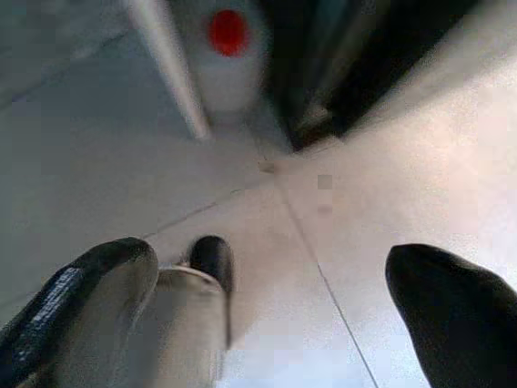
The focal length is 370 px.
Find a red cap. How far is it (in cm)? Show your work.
Pixel: (228, 29)
Opposite edges: (208, 33), (247, 33)
Size in pixels = 247 - 208 = 39 px
Physical size: about 4.1 cm
Distance = focal length * physical size / size in pixels = 370 * 4.1 / 39 = 38.9 cm
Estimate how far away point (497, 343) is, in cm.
6.3
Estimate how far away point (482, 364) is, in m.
0.066
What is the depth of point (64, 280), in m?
0.070
